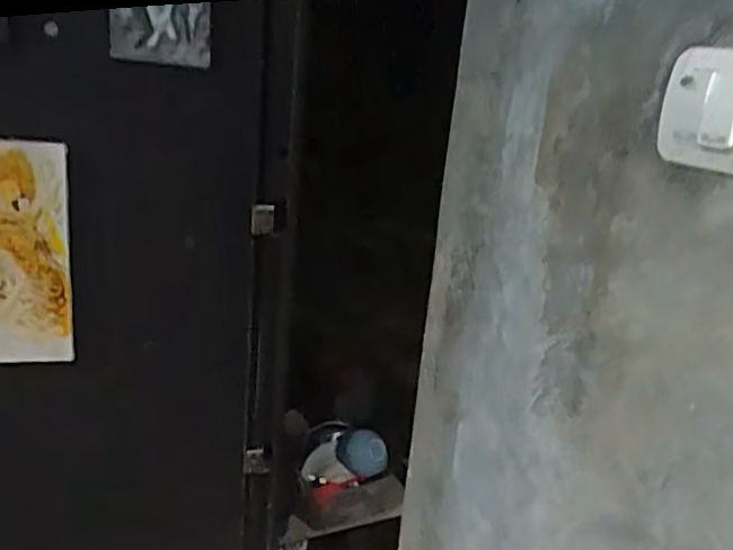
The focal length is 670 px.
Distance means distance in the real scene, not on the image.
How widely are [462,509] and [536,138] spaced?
0.43 meters

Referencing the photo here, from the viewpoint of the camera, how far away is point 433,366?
84.1cm

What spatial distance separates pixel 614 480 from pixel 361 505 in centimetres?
200.4

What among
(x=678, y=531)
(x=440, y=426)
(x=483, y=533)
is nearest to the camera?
(x=678, y=531)

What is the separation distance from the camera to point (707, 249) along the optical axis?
48.4 centimetres

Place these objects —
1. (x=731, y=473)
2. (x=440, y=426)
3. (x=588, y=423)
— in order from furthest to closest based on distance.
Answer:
(x=440, y=426) → (x=588, y=423) → (x=731, y=473)

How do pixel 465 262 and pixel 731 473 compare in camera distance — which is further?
pixel 465 262

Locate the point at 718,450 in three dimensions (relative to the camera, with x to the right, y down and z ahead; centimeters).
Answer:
(25.1, 12.5, 47.0)

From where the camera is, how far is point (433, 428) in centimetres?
85.3

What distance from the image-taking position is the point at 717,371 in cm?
47.6

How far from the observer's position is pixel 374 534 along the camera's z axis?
2.55 m

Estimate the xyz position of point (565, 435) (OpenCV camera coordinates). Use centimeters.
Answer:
(18.7, 15.1, 62.5)

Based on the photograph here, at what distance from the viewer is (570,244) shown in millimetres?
618

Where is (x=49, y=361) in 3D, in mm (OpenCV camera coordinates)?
(-687, 187, 1481)

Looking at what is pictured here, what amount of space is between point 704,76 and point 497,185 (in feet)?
0.91

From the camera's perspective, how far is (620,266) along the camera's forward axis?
55.8cm

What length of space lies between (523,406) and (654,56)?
34.7cm

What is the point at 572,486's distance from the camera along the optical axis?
61.8 cm

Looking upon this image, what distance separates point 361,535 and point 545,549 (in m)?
2.03

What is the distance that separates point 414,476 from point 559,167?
1.563 feet

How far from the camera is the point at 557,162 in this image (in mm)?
624

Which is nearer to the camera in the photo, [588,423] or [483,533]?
[588,423]

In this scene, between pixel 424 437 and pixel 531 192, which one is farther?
pixel 424 437
